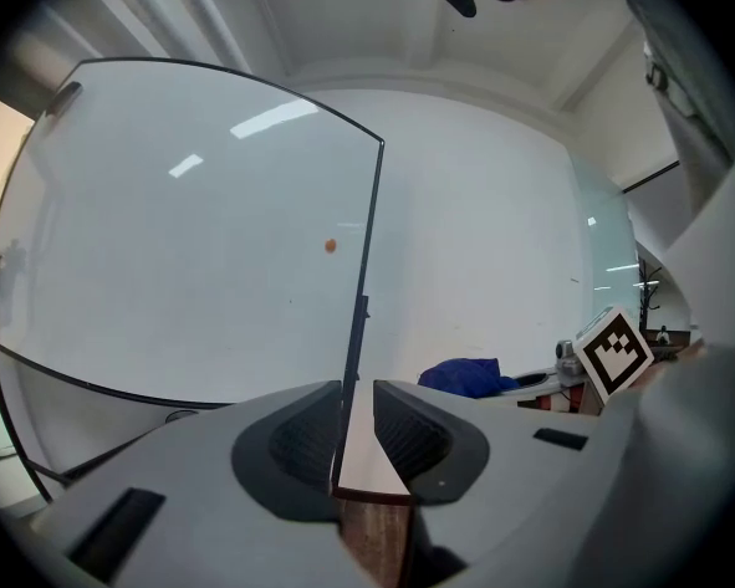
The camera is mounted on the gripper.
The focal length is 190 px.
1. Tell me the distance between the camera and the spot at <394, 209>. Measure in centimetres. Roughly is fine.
about 84 cm
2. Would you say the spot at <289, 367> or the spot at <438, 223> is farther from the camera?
the spot at <438, 223>
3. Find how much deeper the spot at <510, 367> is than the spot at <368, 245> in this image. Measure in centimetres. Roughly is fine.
about 20 cm
